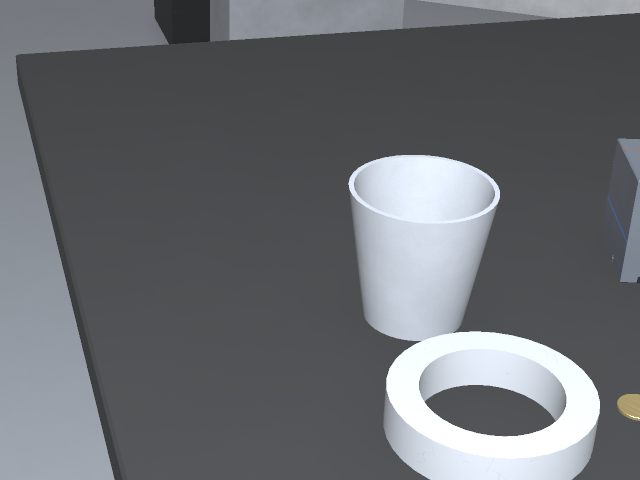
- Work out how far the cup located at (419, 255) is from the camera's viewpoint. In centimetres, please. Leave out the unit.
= 69.5
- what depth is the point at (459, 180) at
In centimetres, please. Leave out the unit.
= 75.0
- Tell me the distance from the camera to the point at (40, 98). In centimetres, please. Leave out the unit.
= 101.8
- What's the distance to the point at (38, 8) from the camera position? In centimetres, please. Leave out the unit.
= 400.8
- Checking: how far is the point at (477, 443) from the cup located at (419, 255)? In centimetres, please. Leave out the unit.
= 12.3
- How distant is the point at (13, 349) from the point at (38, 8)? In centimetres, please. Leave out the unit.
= 191.9
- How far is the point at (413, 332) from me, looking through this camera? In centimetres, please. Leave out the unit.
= 73.0
